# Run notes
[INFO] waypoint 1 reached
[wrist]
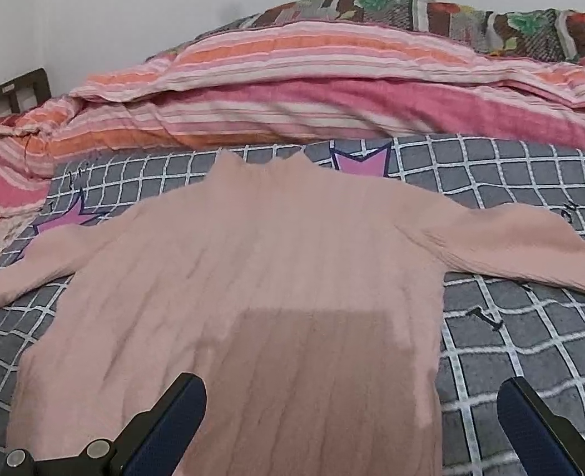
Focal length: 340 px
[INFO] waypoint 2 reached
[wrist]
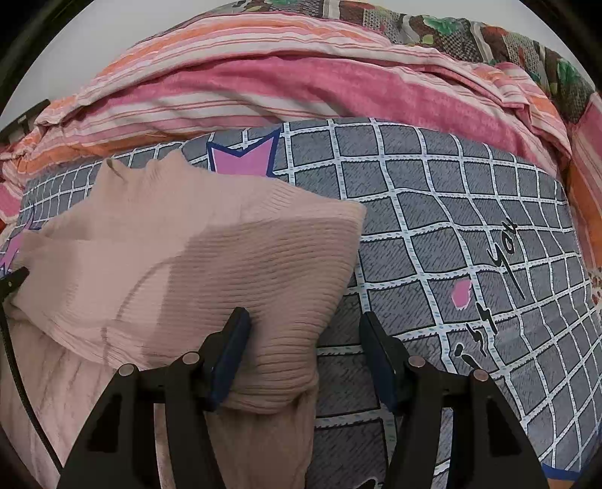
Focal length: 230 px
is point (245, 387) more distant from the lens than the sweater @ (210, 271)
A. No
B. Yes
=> A. No
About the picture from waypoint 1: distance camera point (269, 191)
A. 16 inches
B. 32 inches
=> A. 16 inches
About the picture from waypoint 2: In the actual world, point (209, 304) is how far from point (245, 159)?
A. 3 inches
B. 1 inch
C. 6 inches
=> C. 6 inches
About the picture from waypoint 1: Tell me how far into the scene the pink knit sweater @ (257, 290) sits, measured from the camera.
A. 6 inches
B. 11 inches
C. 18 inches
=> B. 11 inches
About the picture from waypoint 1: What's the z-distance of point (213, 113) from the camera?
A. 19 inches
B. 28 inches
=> A. 19 inches
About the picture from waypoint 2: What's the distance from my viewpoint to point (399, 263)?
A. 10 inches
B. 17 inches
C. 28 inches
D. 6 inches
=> D. 6 inches
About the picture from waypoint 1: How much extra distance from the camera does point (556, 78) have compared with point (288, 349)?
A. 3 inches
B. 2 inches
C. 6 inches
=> C. 6 inches
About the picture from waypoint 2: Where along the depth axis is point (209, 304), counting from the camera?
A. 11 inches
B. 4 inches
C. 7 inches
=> B. 4 inches
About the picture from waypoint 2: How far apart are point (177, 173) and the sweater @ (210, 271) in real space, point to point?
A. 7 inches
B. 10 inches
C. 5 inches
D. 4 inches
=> C. 5 inches
